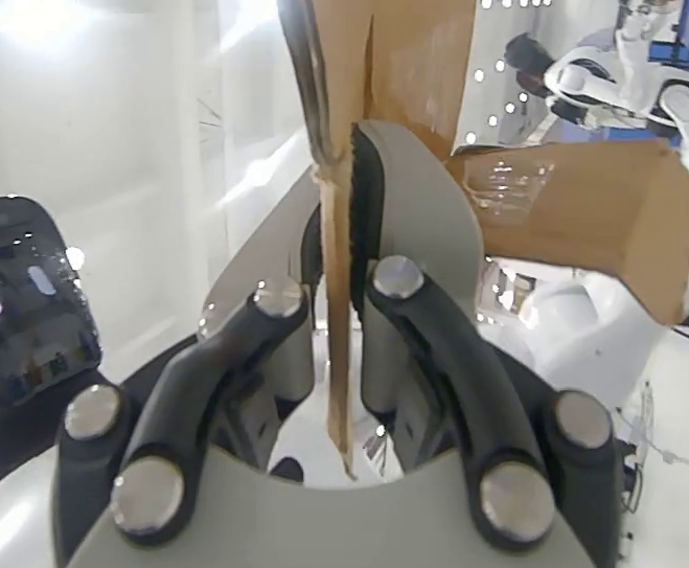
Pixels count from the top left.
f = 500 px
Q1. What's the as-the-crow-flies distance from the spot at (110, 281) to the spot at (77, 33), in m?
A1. My estimate is 2.278 m.

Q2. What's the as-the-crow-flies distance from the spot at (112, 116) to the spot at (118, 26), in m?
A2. My estimate is 0.817 m.

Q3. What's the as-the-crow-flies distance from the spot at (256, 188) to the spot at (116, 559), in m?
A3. My estimate is 5.812 m.

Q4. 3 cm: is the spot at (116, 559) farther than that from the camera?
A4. yes

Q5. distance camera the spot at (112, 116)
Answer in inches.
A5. About 167.5 in from the camera.

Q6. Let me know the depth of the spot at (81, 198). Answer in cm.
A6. It's roughly 428.8 cm from the lens.

